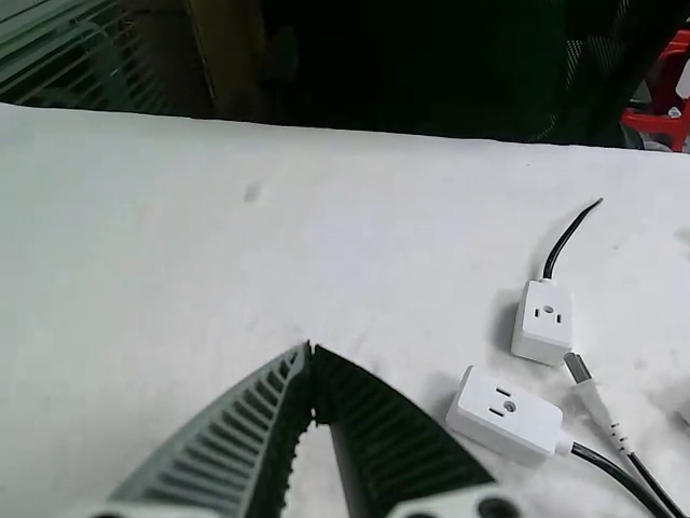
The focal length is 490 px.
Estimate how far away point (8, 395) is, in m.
0.260
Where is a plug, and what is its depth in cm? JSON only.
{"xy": [504, 418], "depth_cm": 23.2}
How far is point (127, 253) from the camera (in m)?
0.341
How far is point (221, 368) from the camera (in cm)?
27.3
